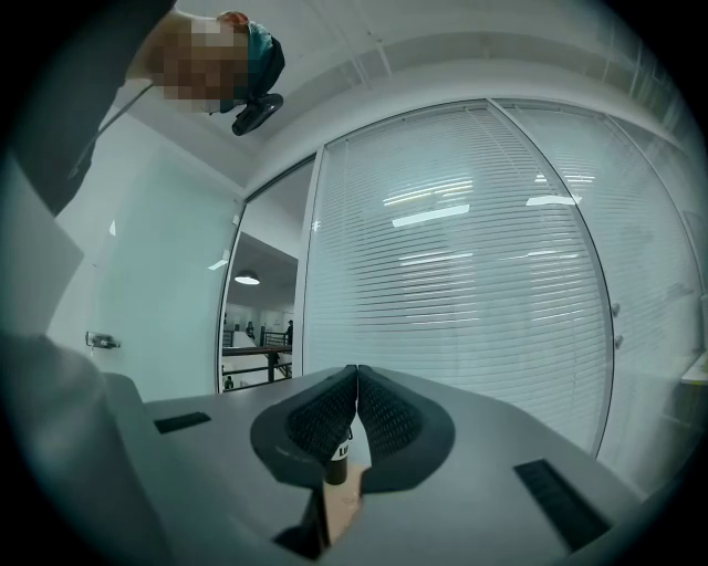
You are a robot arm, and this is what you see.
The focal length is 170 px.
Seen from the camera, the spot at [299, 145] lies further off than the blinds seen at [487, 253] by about 0.692 metres.
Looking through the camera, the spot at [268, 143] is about 1.555 metres away.
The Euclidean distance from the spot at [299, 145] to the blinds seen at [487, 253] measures 1.522 metres.
